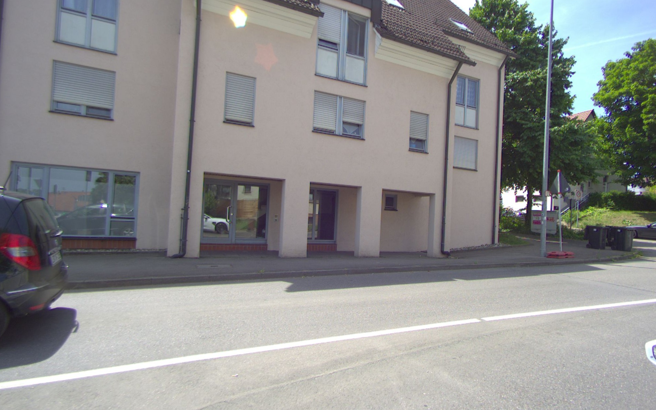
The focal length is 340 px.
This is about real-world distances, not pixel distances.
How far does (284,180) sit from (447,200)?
6312mm

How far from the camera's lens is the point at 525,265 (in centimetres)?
970

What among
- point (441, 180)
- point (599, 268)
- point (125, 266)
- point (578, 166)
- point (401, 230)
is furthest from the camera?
point (578, 166)

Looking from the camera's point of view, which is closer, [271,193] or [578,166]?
[271,193]

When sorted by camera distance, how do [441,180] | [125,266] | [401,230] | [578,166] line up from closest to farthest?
1. [125,266]
2. [441,180]
3. [401,230]
4. [578,166]

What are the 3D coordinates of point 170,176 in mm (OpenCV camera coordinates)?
(-4061, -715, 8885)

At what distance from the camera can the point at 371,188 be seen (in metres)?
11.4

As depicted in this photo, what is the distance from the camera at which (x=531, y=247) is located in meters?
14.6

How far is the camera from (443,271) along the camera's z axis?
8.29m

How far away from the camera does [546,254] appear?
1174cm

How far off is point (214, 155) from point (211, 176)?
1834 mm

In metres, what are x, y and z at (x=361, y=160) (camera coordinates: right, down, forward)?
(1.11, -1.40, 11.22)

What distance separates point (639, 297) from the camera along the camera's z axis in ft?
20.4

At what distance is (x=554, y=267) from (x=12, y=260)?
11.4 metres

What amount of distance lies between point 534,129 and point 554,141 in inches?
48.2

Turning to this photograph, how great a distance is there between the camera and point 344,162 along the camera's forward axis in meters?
11.0

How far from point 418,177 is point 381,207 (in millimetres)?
2080

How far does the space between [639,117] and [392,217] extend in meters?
29.4

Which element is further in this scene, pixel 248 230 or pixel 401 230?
pixel 248 230

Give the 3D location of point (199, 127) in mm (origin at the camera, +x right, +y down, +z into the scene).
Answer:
(-3415, -1975, 9181)

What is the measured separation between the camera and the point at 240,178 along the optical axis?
11323mm

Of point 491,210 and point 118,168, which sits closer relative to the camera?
point 118,168

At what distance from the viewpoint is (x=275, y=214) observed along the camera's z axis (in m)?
11.8
